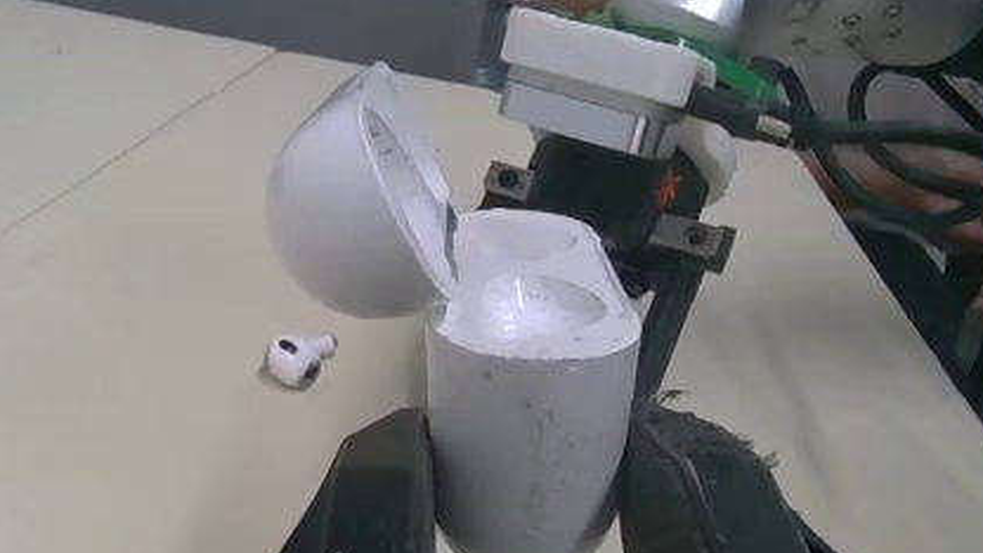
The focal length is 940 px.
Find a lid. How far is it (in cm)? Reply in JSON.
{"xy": [360, 197], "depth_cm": 9.3}
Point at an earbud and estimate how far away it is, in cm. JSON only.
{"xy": [291, 362], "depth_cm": 28.6}
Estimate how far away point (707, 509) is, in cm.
7.2
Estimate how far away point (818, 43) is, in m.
0.295
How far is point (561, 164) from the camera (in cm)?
26.4
